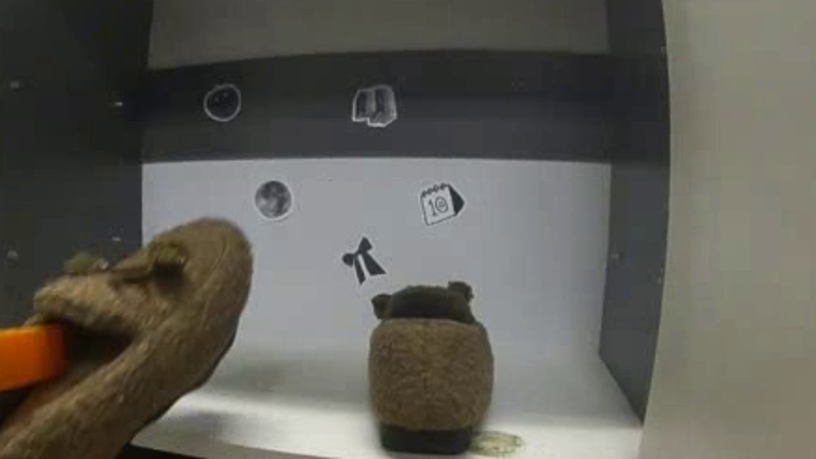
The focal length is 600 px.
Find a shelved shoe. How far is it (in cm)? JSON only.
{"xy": [430, 370], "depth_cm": 32.6}
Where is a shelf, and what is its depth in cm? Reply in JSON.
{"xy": [286, 435], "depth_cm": 36.2}
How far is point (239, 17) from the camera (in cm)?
56.5
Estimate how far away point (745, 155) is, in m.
0.188
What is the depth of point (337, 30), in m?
0.549
